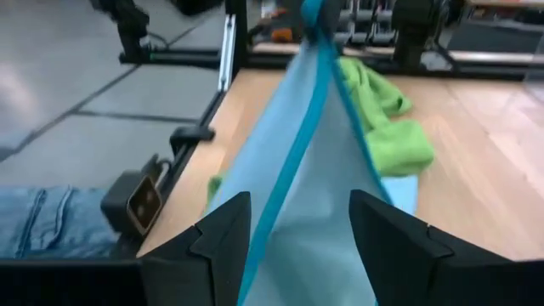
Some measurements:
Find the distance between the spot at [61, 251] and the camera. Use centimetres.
48.7 cm

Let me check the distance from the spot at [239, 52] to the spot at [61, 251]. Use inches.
19.8 in

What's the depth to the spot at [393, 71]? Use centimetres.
57.5 cm

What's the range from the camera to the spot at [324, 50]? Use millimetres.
130 mm

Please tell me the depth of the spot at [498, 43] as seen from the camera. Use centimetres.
165.2 cm

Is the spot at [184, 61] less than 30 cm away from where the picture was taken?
no

